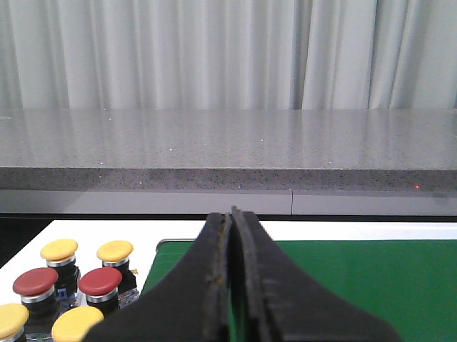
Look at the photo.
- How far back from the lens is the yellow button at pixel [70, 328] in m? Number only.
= 0.274
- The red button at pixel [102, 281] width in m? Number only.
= 0.037
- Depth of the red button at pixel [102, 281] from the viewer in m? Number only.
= 0.331
